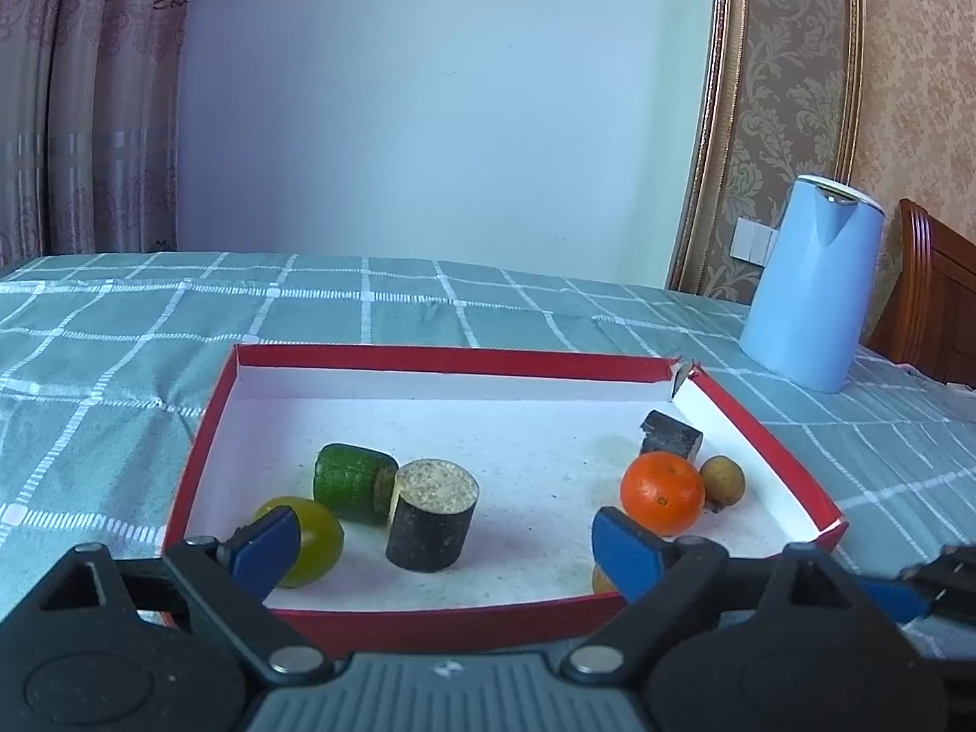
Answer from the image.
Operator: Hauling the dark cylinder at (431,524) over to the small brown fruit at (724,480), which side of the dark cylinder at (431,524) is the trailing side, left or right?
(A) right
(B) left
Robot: (B) left
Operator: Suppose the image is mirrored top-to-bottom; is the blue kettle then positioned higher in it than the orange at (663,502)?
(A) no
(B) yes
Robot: (A) no
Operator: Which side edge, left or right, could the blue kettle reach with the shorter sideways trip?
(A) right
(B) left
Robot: (A) right
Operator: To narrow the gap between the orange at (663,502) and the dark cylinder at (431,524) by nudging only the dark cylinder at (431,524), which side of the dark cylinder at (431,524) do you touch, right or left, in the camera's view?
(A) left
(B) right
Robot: (A) left
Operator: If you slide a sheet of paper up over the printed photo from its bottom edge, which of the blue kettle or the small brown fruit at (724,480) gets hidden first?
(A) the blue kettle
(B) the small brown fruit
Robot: (B) the small brown fruit
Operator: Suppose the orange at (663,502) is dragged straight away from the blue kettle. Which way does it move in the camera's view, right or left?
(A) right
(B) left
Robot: (B) left
